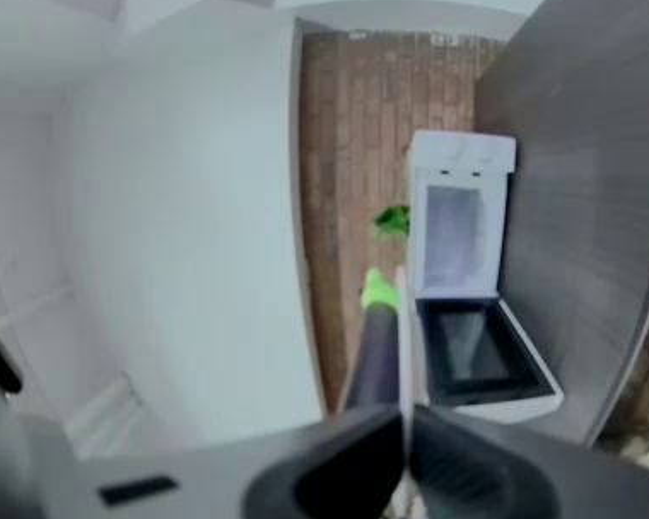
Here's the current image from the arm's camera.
Q: What depth does the camera see the white microwave near (463,296) at in inches? Round it. Just the number.
A: 23
Q: From the camera's point of view, is the spot at pixel (180,415) or the spot at pixel (545,60) farther away?
A: spot at pixel (180,415)
Q: Between the spot at pixel (547,429) and the spot at pixel (362,236), which is further from where the shot was taken?
A: spot at pixel (362,236)
